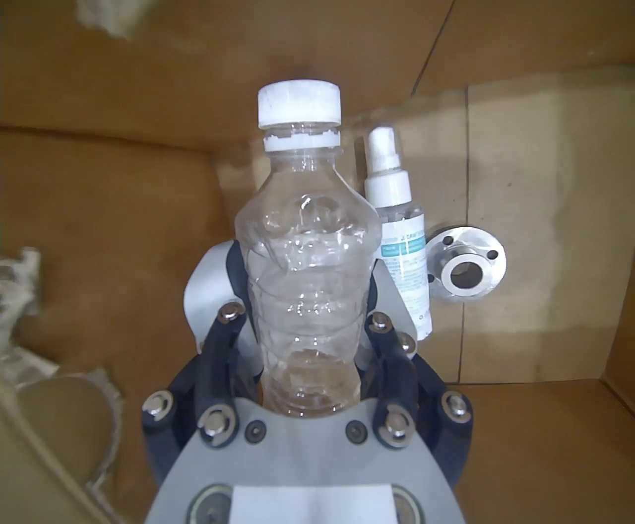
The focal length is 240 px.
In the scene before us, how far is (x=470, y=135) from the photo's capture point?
0.459ft

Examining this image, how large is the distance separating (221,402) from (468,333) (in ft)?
0.622

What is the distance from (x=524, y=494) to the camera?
10.9 centimetres

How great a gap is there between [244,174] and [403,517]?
0.197m

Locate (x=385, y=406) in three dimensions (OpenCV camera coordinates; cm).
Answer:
(2.0, 3.7, 6.0)

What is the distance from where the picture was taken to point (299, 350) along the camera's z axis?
9.9cm

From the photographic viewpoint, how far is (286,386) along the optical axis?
0.103 m

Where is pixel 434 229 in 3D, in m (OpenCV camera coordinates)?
(0.087, -0.025, 0.162)

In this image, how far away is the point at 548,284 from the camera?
0.155 meters

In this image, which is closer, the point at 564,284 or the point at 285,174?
the point at 285,174

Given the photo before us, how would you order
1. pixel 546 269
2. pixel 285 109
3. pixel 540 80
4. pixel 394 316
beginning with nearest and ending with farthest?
pixel 285 109 < pixel 394 316 < pixel 540 80 < pixel 546 269

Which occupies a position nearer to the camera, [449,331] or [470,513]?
[470,513]

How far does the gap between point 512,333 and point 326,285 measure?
17.4 centimetres

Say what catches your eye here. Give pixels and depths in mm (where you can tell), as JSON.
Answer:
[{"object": "metal flange", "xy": [466, 269], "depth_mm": 156}, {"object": "clear bottle", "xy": [302, 233]}, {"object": "spray bottle", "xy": [402, 248], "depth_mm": 139}]

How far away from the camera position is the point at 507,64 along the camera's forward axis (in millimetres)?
110

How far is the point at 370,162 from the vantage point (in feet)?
0.460

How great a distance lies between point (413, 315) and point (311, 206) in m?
0.106

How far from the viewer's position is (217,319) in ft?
0.293
